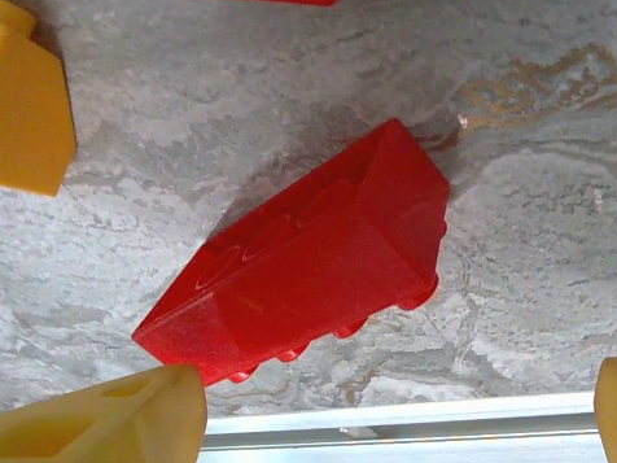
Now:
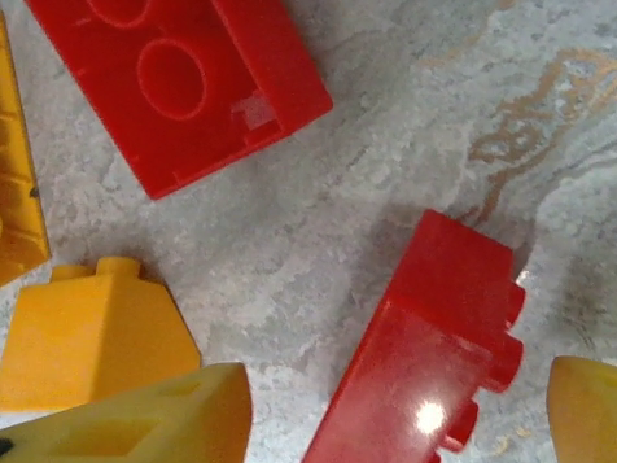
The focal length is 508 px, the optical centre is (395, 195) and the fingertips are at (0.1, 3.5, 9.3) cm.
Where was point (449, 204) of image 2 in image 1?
[417, 122]
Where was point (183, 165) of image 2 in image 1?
out of view
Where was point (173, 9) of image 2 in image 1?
out of view
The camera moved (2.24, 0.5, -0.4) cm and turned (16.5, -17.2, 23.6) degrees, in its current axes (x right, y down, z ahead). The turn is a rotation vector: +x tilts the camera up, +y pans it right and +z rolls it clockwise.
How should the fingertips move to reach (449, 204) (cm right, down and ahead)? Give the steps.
Same point in image 1: (417, 122)
Lens distortion: small
Without the rotation = (417, 122) rotated by (-16.5, 17.2, -23.6) degrees = (570, 231)
Shift in x = 570 - 449 = 121 px
Pixels from centre = 570 - 395 = 175 px
Depth = (focal length * move right - pixels from centre * move ahead) / shift = (508 * 2.24 - 175 * (-0.4)) / 121 = (1137.92 - (-70)) / 121 = 1207.92 / 121 = 10.0 cm
Right of the camera = (x - centre x) * depth / focal length = (449 - 395) * 10.0 / 508 = 1.1 cm
Down from the camera = (y - centre y) * depth / focal length = (204 - 195) * 10.0 / 508 = 0.2 cm
Offset = (right, down, depth) - fingertips = (1.1, 0.2, 10.0) - (0.1, 3.5, 9.3) = (1.0, -3.3, 0.7) cm
Between the fingers? no
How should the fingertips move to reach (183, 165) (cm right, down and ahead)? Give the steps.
Same point in image 1: out of view, so can't triangulate
Depth ~ 8.5 cm
Right of the camera = (x - centre x) * depth / focal length = (183 - 395) * 8.5 / 508 = -3.5 cm
Down from the camera = (y - centre y) * depth / focal length = (165 - 195) * 8.5 / 508 = -0.5 cm
Offset = (right, down, depth) - fingertips = (-3.5, -0.5, 8.5) - (0.1, 3.5, 9.3) = (-3.6, -4.0, -0.8) cm
Between the fingers? no
